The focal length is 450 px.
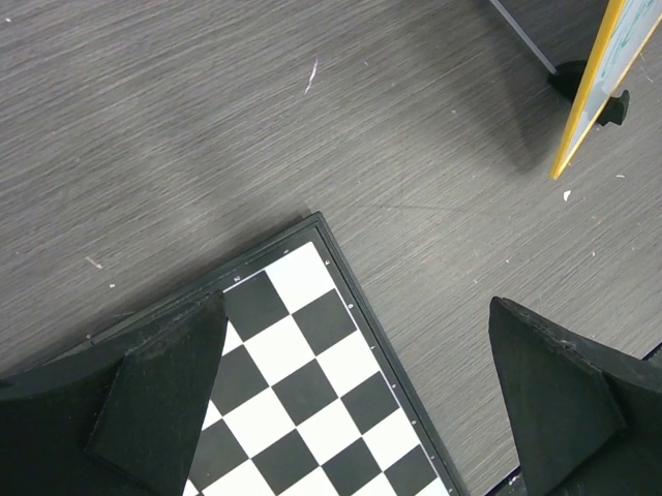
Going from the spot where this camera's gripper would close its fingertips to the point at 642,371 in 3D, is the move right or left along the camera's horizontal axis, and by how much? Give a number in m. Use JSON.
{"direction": "right", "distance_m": 0.050}

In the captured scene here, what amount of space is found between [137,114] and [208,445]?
0.708ft

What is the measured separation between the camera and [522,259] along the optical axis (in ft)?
1.22

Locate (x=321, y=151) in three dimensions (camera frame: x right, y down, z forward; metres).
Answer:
(-0.006, -0.068, 0.319)

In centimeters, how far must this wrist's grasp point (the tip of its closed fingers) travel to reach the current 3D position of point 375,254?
18.8

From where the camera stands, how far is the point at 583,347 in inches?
3.64

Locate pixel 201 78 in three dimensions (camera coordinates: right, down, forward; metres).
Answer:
(-0.083, -0.110, 0.295)

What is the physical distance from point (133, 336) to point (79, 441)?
33mm

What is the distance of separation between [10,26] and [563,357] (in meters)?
0.33

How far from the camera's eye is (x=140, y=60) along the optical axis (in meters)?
0.28

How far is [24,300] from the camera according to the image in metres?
0.28

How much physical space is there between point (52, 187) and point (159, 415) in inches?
8.98

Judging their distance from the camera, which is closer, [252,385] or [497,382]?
[252,385]

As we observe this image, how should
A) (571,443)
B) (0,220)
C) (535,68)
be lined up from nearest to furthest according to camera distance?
(571,443)
(0,220)
(535,68)

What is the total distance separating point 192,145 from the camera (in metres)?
0.30

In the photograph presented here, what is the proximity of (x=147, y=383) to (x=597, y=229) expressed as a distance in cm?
40.9

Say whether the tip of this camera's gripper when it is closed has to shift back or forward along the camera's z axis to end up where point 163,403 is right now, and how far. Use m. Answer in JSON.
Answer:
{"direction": "back", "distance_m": 0.043}

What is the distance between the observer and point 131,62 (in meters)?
0.28

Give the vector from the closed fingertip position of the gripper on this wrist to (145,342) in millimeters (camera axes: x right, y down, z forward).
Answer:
(-50, 2, -48)

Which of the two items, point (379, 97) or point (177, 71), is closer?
point (177, 71)

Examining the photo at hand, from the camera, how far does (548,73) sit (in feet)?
1.19

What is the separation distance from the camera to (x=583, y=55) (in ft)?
1.22

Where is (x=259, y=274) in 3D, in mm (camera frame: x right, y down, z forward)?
(-46, 17, 295)

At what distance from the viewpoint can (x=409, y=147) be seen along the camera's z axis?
33.6cm

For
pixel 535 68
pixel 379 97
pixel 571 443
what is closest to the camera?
pixel 571 443

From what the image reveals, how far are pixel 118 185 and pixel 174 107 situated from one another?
0.197ft
